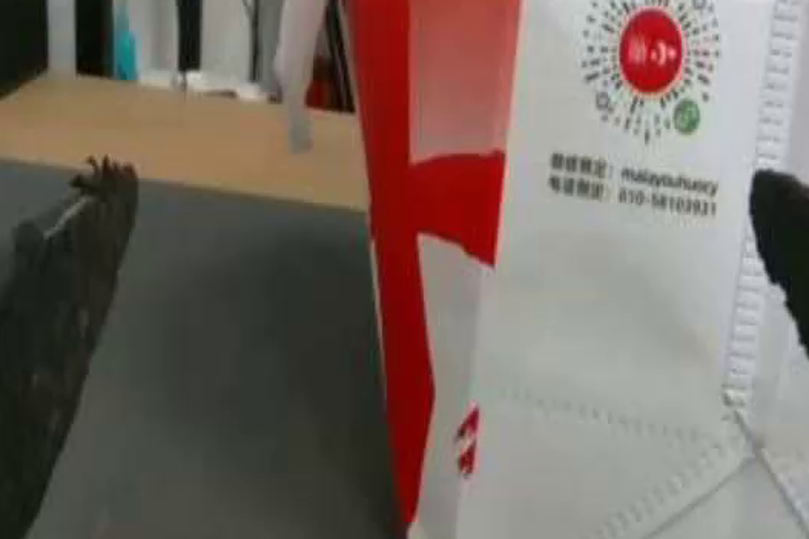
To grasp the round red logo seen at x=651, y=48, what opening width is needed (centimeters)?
about 2.2 centimeters
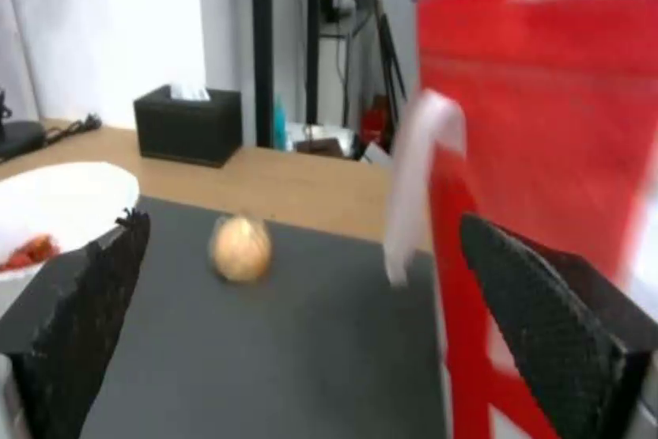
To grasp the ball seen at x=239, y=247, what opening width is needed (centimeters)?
about 8.4 centimeters
